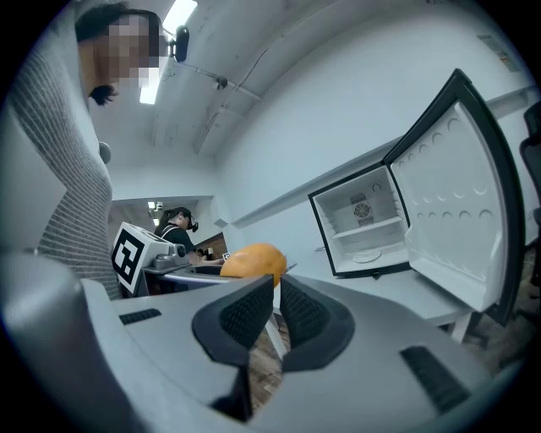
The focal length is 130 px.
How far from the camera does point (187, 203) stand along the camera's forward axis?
13.000 feet

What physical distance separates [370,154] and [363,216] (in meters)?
0.732

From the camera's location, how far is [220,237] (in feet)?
10.362

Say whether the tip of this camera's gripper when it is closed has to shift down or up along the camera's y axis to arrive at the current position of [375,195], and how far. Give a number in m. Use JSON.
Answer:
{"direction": "up", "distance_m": 0.158}

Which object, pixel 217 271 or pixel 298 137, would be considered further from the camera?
pixel 298 137

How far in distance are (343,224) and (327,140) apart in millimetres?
910

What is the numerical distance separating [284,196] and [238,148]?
4.355 ft

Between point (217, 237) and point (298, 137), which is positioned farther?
point (217, 237)

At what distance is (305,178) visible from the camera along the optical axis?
136.6 centimetres

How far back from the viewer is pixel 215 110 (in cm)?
169.8

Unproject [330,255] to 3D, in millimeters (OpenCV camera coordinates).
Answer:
(299, 216, 614)

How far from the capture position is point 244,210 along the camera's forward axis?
84.41 inches

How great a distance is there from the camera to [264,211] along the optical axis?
1.984m

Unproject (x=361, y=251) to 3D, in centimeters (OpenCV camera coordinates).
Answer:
(53.9, 22.7, 66.9)

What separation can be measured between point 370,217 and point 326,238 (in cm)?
30.6

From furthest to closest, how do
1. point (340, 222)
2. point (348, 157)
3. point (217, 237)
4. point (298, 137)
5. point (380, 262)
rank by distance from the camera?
point (217, 237)
point (298, 137)
point (348, 157)
point (340, 222)
point (380, 262)

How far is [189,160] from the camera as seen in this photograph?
2.364 meters

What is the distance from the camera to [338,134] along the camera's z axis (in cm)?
104.9

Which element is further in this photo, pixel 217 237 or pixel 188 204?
pixel 188 204

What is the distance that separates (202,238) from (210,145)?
9.063 ft

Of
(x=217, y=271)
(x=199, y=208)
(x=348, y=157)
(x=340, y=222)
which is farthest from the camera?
(x=199, y=208)

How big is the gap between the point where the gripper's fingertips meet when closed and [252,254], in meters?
0.047

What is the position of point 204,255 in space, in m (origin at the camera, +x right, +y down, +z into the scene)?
(-2.222, 1.348, 3.746)

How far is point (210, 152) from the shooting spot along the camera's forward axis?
264.6 cm

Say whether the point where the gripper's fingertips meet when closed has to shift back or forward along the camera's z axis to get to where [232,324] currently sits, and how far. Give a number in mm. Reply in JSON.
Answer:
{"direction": "back", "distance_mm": 50}

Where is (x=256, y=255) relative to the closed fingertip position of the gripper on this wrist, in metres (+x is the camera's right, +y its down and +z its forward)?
(-0.012, -0.003, 0.043)

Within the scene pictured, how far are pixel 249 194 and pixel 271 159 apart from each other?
0.670 m
